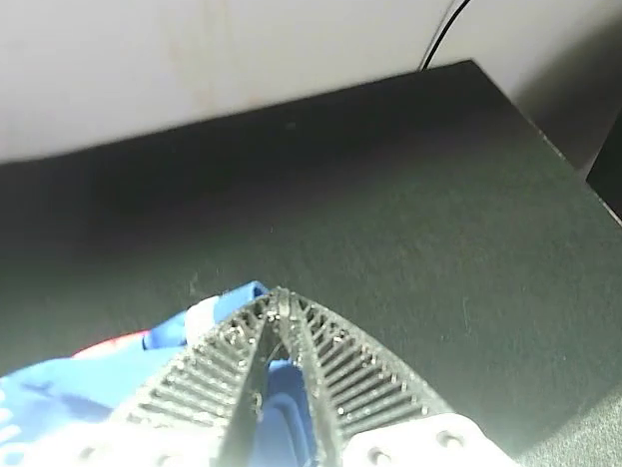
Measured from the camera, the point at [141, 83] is 31 centimeters away.
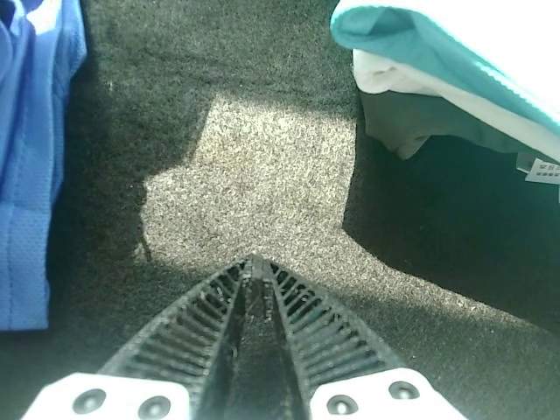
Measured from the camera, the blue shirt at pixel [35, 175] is 14 centimeters away.
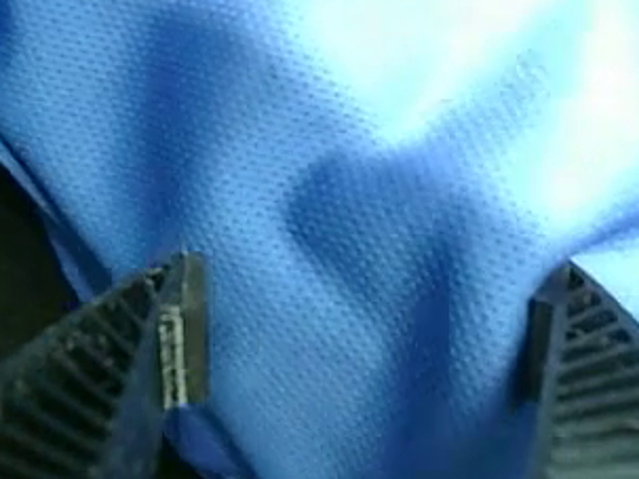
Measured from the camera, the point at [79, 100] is 15 centimeters away.
